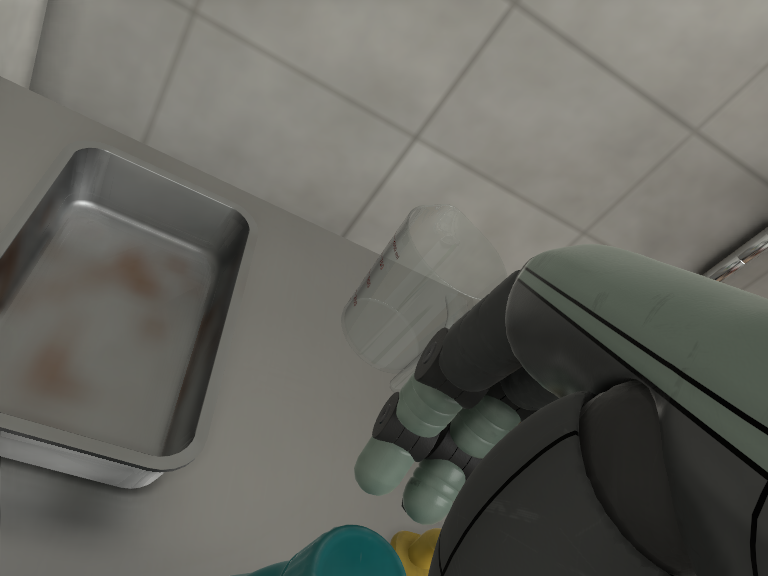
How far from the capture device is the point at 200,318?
54.2cm

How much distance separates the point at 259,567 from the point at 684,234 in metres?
0.763

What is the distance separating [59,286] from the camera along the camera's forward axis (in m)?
0.488

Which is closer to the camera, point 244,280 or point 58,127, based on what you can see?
point 244,280

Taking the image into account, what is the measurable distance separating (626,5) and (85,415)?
67.6cm

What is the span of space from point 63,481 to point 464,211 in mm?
622

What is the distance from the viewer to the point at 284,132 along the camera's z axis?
0.785 metres

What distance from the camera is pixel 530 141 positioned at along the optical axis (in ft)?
2.595

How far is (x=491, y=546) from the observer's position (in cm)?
9.2

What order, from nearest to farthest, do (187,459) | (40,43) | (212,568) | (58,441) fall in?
(58,441) → (187,459) → (212,568) → (40,43)

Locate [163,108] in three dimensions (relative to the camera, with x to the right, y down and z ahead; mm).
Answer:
(-279, -227, 762)

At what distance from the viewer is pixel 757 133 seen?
780 mm

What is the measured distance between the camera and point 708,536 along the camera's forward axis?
71 mm

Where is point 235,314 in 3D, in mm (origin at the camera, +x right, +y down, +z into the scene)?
(-120, 21, 486)

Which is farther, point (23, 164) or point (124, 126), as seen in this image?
point (124, 126)

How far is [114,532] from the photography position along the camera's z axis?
15.74 inches

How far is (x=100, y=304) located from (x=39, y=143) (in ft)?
0.636

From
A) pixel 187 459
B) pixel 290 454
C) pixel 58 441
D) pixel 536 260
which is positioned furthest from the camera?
pixel 290 454

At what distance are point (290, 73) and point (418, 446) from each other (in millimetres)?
623

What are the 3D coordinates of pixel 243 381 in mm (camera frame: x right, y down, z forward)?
(-124, 82, 530)

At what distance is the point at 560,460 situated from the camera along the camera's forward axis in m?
0.088

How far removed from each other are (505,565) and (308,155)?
761 mm
